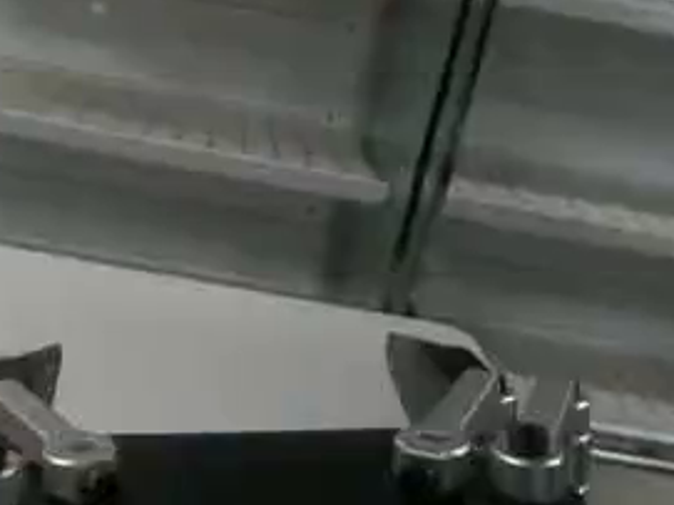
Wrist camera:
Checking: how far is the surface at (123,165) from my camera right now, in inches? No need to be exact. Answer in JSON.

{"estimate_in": 66}

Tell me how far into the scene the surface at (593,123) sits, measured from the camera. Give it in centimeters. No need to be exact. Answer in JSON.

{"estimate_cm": 154}

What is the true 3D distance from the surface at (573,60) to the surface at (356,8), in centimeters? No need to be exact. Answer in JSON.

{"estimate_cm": 43}

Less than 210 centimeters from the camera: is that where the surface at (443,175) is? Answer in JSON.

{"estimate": true}

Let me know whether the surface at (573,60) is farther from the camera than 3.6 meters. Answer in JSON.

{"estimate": false}

